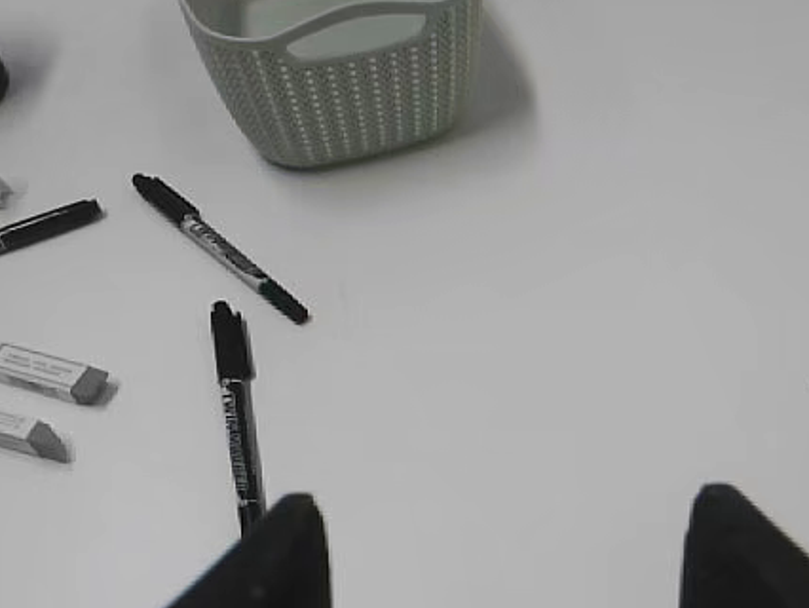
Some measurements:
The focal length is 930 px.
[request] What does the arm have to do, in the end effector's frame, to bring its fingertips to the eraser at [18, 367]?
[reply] left: 21.6 cm; down: 10.3 cm; forward: 29.1 cm
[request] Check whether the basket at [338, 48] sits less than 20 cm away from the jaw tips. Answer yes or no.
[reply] no
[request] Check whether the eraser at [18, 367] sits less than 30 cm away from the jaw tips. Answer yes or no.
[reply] no
